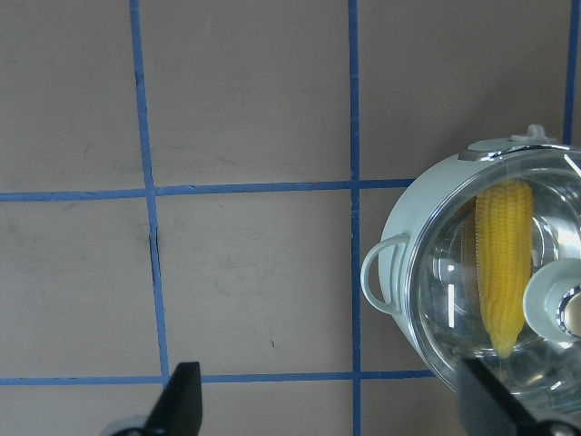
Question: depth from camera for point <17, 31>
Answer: It's 470 millimeters away.

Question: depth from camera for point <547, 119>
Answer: It's 472 millimeters away.

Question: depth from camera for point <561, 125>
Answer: It's 473 millimeters away.

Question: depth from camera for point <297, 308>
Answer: It's 511 millimeters away.

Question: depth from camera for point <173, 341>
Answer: It's 521 millimeters away.

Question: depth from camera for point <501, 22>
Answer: It's 457 millimeters away.

